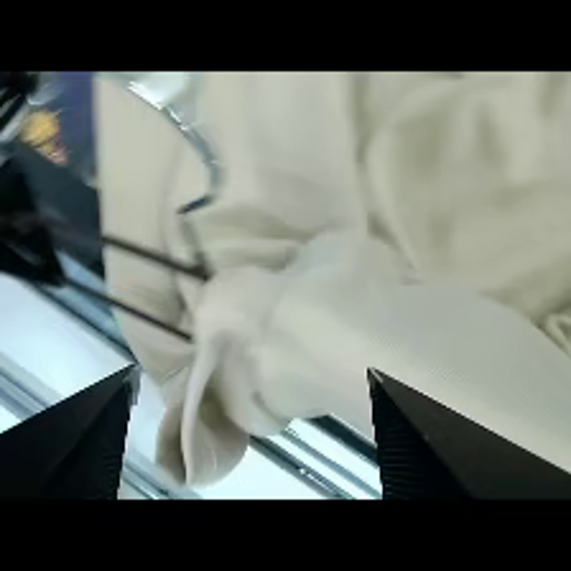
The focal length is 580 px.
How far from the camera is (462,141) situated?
443 mm

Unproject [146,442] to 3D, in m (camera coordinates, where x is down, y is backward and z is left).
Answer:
(0.112, -0.521, 0.090)

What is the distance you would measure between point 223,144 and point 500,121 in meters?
0.215

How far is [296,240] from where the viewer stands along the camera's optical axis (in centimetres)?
47.3

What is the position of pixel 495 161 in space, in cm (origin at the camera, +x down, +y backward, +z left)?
(-11.6, -44.0, -18.7)

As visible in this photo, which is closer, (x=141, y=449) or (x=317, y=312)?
(x=317, y=312)

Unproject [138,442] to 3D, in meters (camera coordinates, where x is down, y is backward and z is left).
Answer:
(0.113, -0.523, 0.097)

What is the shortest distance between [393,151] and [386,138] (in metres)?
0.012

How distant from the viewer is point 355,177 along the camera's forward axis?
45.6cm

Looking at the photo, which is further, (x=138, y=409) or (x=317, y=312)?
(x=138, y=409)

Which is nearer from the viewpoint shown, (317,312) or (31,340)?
(317,312)

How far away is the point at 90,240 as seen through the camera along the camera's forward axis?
0.526 metres

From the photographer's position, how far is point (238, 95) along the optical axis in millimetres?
485

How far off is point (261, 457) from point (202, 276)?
16.0cm

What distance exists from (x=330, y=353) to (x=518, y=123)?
0.745 ft

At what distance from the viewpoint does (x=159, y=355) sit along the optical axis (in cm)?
51.1

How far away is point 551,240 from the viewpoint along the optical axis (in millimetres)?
436

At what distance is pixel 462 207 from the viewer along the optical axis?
17.73 inches

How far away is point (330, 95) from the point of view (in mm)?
456

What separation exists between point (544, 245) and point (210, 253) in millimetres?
259

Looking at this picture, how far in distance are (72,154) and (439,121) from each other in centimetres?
31.7
